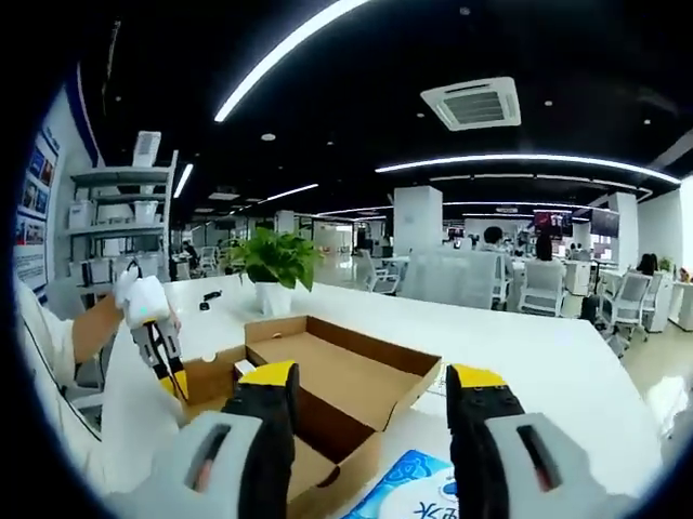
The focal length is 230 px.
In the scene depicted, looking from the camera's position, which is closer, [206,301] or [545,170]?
[206,301]

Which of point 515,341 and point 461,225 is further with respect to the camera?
point 461,225

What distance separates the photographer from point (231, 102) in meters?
1.67

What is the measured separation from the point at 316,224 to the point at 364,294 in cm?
415.6

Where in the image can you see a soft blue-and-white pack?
(406, 491)

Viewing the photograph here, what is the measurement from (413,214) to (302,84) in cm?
378.7

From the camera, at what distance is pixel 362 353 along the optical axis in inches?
15.02

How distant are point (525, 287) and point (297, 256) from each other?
2.18 m

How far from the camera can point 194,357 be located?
41.5cm

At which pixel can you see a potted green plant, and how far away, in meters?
(271, 265), 0.743 meters

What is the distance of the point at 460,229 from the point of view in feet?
16.00

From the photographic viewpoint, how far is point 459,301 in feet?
3.17

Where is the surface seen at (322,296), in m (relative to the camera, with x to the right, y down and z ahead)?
(-0.208, 0.161, 1.103)

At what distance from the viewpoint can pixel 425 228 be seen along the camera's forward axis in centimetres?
495.4

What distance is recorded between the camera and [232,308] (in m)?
0.83

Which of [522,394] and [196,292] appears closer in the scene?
[522,394]

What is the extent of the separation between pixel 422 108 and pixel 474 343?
2.59 metres

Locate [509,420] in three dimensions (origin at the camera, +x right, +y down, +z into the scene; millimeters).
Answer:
(48, 52, 51)

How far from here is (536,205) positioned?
4.00 meters
